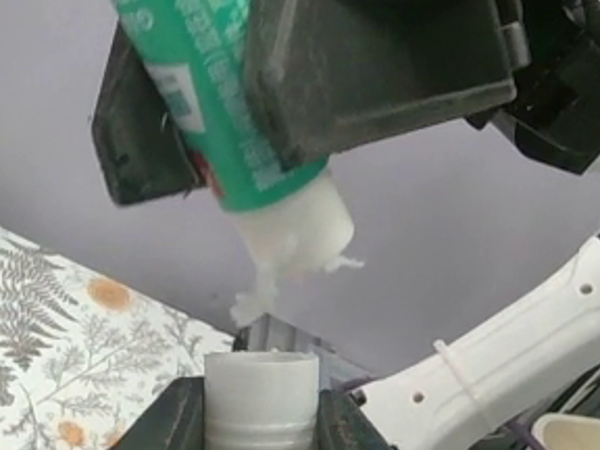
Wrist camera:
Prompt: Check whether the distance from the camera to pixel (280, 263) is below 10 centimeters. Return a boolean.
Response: false

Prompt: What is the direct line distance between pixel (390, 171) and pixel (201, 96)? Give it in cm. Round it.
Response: 64 centimeters

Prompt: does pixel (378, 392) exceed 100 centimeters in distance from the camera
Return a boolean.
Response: false

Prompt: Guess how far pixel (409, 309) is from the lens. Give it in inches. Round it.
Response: 32 inches

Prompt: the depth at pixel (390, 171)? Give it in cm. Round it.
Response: 75 centimeters

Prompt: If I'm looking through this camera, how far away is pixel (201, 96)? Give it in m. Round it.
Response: 0.12 meters

